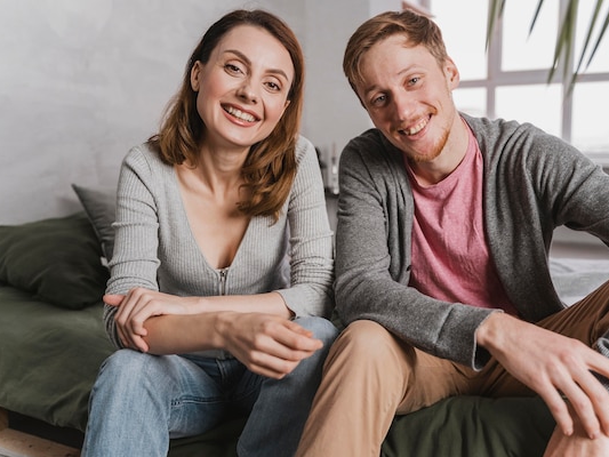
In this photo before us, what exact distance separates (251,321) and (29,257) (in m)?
1.16

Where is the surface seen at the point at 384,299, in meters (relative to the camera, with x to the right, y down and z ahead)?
(0.15, 0.13, 1.14)

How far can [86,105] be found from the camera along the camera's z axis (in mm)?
2418

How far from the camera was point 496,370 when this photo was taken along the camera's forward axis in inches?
48.7

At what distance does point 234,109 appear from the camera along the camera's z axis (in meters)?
1.36

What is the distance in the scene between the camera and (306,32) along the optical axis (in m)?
4.12

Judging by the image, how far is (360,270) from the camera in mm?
1256

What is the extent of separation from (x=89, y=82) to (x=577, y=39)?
11.1 feet

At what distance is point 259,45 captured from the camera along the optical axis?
53.9 inches

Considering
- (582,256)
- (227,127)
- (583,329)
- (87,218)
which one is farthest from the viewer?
(582,256)

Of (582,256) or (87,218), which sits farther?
(582,256)

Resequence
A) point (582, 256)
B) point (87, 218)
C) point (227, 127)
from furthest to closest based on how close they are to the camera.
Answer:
point (582, 256)
point (87, 218)
point (227, 127)

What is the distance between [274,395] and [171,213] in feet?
1.65

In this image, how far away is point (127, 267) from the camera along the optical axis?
1.29 metres

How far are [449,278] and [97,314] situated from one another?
1.06 metres

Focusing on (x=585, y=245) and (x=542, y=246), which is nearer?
(x=542, y=246)

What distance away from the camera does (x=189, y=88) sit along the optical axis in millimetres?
1471

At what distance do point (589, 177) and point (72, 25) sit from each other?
76.5 inches

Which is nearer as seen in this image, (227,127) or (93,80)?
(227,127)

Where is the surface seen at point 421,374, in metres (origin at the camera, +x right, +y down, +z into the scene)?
(0.22, 0.28, 1.18)

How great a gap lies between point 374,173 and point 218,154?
1.17 ft

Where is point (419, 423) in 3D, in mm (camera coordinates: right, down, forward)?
(216, 365, 1148)

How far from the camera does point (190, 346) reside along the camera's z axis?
112 centimetres
